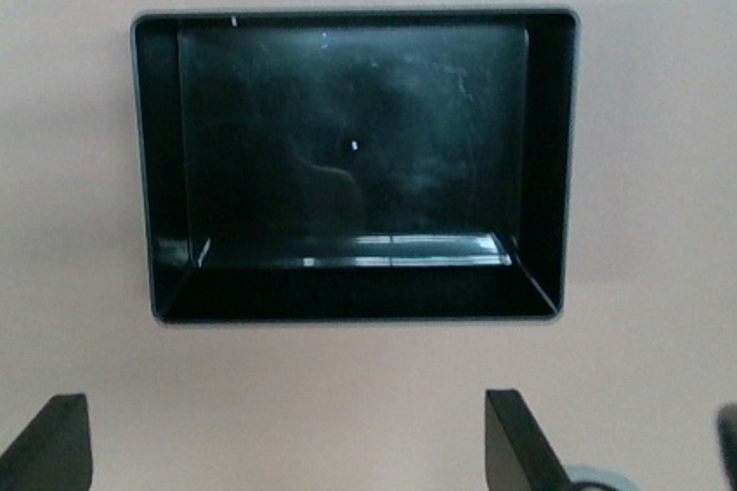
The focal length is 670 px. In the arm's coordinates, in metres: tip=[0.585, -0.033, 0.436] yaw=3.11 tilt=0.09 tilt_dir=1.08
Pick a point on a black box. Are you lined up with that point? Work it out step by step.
Black box: pixel (354, 146)
Spot straight below the gripper: (335, 126)
Error right in the image ≈ 0.017 m
Error up in the image ≈ -0.018 m
Image right, in the arm's axes = (cos(yaw), sin(yaw)) = (cos(3.11), sin(3.11)) = (-1.000, 0.032)
Image up, in the arm's axes = (-sin(yaw), cos(yaw)) = (-0.032, -1.000)
Move = error right × image right + error up × image up = 0.017 × (-1.000, 0.032) + (-0.018) × (-0.032, -1.000) = (-0.016, 0.019) m
Target = tip + move = (0.585, -0.033) + (-0.016, 0.019) = (0.569, -0.014) m
Distance to move = √((-0.016)² + 0.019²) = 0.025 m
Lined up (within 0.02 m)? 0.025 ≥ 0.02, so no
